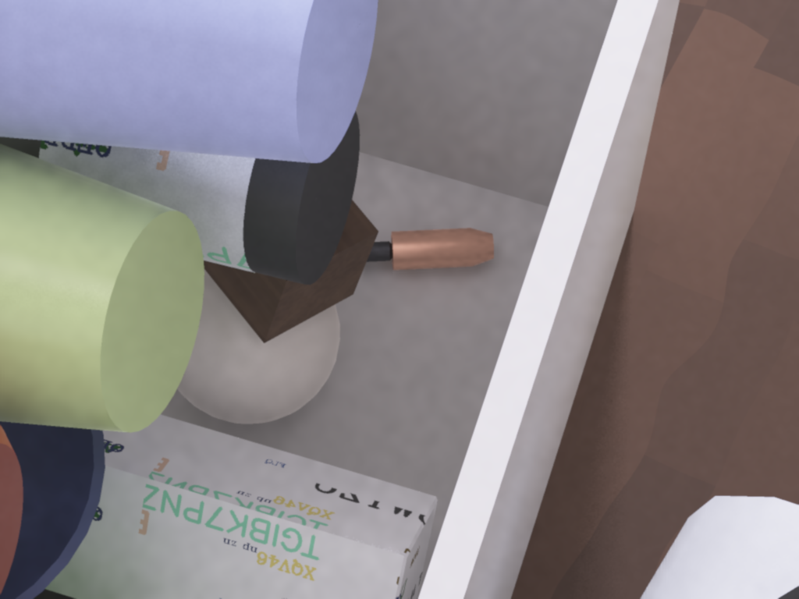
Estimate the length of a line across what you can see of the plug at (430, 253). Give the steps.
Physical size: about 1.2 cm
Edge pixels: (429, 229), (431, 267)
Apparent size = sqrt((431 - 429)^2 + (267 - 229)^2) = 38 px
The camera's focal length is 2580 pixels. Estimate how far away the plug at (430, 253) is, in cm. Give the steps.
Distance = focal length * physical size / apparent size = 2580 * 1.2 / 38 = 81.5 cm
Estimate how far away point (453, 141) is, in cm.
82.6
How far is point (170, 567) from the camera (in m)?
0.742
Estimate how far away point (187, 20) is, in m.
0.608
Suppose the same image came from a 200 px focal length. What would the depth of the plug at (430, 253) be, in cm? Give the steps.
Distance = focal length * physical size / apparent size = 200 * 1.2 / 38 = 6.3 cm
